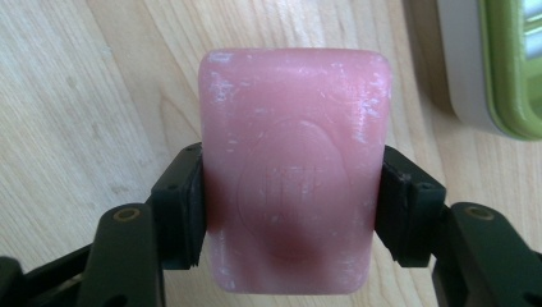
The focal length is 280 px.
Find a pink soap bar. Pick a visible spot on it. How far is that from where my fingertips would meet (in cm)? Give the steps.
Where the fingertips would meet: at (292, 169), depth: about 11.2 cm
Pink soap bar: at (294, 101), depth: about 6.0 cm
Forward = object depth - fingertip depth = 6.0 - 11.2 = -5.2 cm
Right of the fingertips: about -0.4 cm
Down from the fingertips: about -1.8 cm
Total distance = sqrt(forward^2 + right^2 + down^2) = sqrt((-5.2)^2 + (-0.4)^2 + (-1.8)^2) = 5.5 cm
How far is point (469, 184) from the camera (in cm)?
13.4
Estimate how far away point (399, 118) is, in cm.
12.3
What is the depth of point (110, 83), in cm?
11.2
